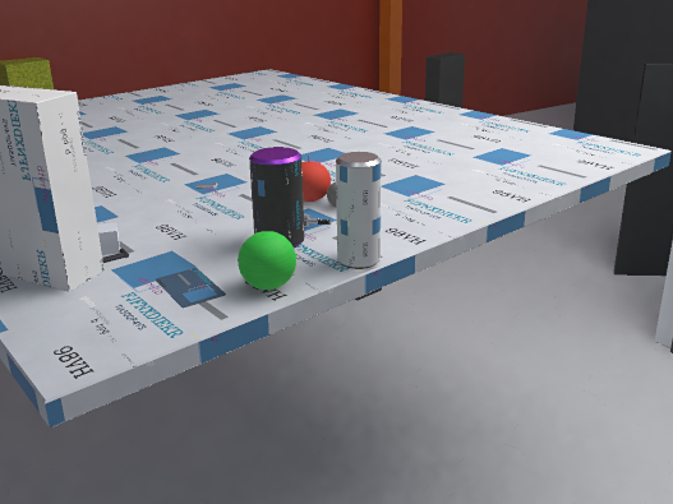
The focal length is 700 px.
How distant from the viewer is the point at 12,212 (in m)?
0.796

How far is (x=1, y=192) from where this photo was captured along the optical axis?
2.593ft

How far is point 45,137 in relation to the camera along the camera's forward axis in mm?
734

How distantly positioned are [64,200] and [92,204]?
0.045 meters

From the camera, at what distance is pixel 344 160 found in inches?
31.77

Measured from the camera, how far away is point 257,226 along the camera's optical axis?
89.9 centimetres

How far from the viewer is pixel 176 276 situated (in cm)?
83.9

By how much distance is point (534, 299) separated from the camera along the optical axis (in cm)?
235.0

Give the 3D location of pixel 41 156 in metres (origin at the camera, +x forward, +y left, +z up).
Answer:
(0.740, 0.318, 0.103)

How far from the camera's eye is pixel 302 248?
0.911 meters

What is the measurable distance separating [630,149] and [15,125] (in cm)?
102.9

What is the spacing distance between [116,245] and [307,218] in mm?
255

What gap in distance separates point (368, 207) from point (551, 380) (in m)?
1.301

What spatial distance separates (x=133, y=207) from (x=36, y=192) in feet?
0.960

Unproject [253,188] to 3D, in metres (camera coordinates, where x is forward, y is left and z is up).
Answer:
(0.881, 0.105, 0.081)

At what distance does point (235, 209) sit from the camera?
1.041 meters

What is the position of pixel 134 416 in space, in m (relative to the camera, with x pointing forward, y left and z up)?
(1.803, 0.519, -0.422)
